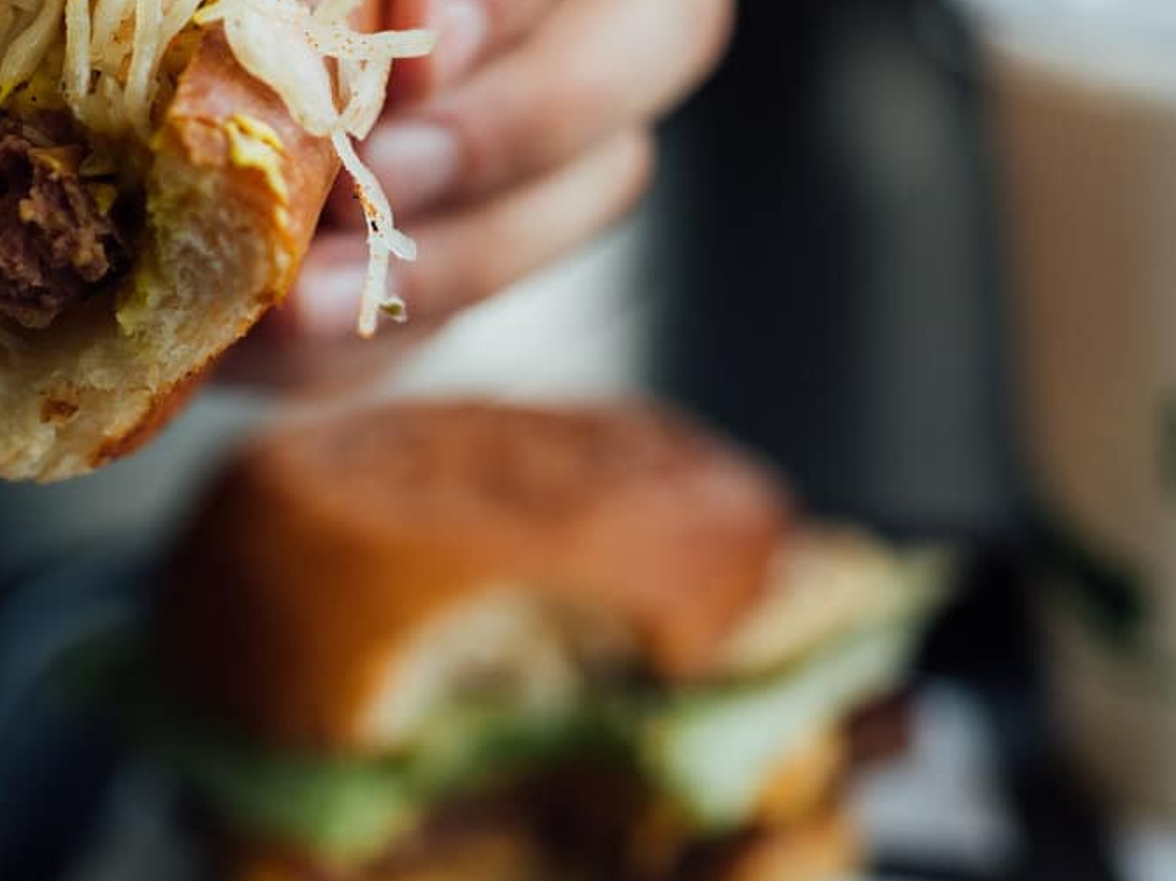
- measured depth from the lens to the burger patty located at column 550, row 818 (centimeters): 51.5
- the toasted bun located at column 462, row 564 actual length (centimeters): 10.1
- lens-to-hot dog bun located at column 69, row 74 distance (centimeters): 32.4
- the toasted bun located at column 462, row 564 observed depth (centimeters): 50.9
